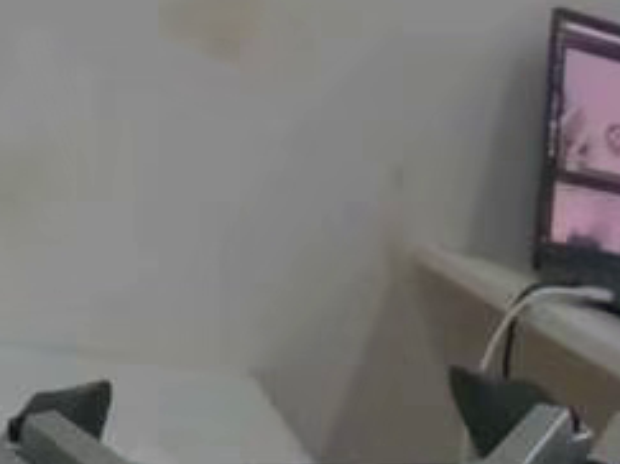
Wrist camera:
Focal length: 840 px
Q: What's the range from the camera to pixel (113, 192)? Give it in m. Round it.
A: 0.73 m, roughly.
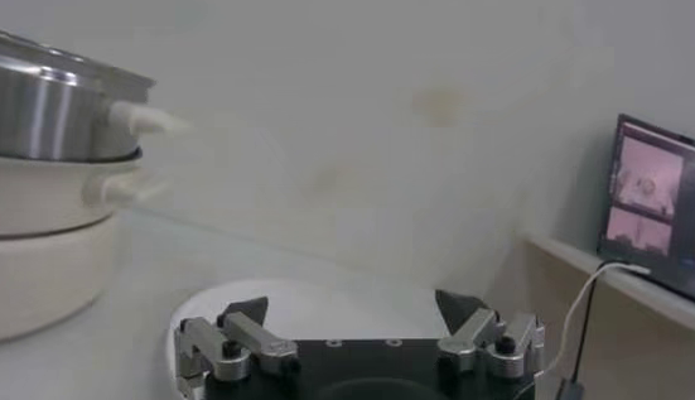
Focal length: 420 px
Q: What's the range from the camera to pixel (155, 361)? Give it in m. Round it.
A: 0.35 m, roughly.
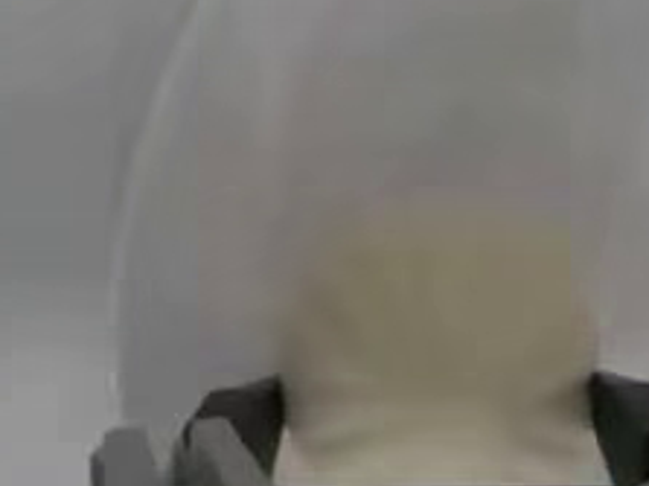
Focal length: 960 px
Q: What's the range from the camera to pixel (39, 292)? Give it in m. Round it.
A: 0.24 m, roughly.
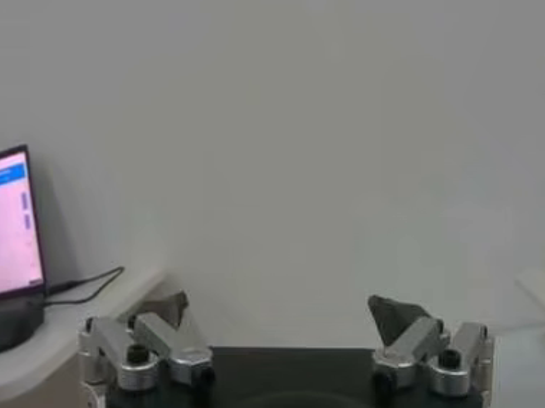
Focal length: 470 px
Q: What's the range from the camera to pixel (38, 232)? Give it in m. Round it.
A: 0.75 m, roughly.
